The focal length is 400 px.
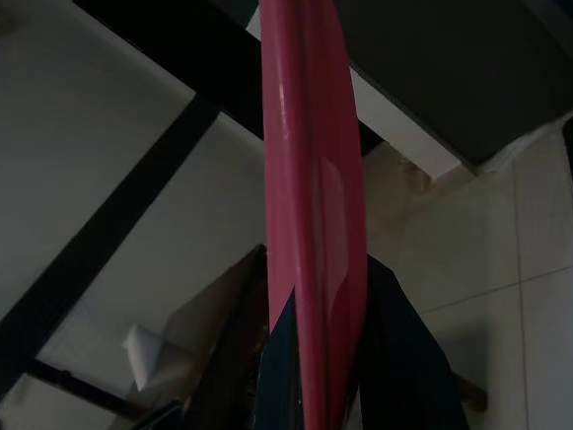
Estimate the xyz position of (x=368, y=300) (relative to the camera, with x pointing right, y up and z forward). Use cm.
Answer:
(1.7, -1.7, 8.1)

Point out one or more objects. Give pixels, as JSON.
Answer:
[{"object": "plate", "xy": [311, 209]}]

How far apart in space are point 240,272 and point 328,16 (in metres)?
0.723

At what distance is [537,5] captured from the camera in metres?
1.045

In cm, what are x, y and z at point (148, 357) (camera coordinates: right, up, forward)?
(-35.3, -36.5, 103.0)

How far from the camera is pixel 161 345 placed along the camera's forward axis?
1.067 metres

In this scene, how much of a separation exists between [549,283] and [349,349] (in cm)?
106.8

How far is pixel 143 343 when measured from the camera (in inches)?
41.53

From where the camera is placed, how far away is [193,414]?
1.930 feet

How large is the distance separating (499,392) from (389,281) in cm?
101.1

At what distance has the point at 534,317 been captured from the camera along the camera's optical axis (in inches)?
36.25

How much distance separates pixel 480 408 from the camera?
898 mm

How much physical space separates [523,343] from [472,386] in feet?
0.502

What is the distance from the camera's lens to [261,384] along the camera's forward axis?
0.240 ft

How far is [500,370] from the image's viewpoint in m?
0.921
